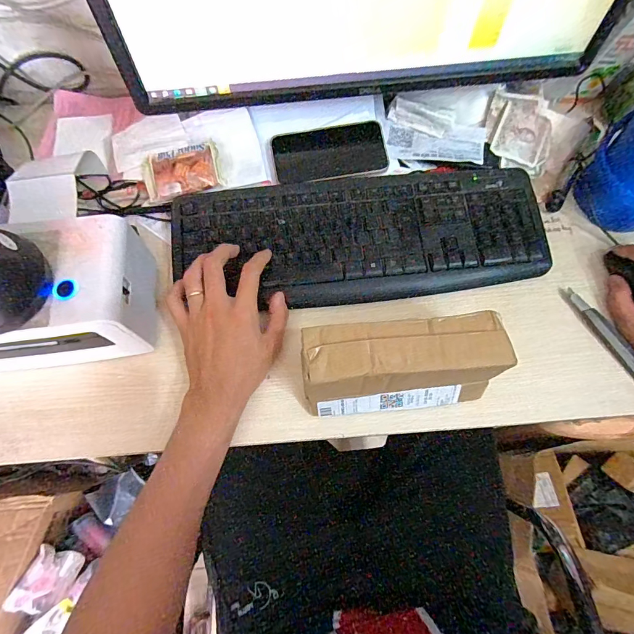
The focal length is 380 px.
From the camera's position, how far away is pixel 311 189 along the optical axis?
0.479 metres

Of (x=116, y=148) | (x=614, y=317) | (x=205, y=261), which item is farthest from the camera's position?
(x=116, y=148)

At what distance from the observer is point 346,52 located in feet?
1.439

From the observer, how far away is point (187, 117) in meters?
0.501

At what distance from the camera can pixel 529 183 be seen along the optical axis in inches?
19.22

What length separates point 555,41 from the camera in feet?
1.419

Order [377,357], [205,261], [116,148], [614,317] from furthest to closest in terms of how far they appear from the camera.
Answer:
[116,148]
[614,317]
[205,261]
[377,357]

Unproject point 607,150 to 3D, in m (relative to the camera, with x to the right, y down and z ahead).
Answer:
(0.357, -0.205, 0.470)

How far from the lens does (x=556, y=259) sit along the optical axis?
48.3cm

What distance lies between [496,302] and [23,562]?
1.056 metres

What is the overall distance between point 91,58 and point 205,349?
45.0 cm

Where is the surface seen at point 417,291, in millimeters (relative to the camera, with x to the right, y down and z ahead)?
(119, -30, 451)

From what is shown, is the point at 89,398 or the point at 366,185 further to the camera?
the point at 366,185

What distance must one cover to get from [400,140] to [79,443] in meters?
0.533

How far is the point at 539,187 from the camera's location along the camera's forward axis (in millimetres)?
509

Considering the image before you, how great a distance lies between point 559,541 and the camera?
1.640ft

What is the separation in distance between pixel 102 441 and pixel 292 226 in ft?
1.041

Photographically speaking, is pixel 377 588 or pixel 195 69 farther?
pixel 377 588

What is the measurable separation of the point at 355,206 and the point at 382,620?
0.540 meters

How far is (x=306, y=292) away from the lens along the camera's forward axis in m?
0.446

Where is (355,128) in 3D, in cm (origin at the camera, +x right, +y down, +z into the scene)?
(5.2, -25.2, 51.2)

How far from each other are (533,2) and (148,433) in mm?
604

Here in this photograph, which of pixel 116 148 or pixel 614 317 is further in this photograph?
pixel 116 148
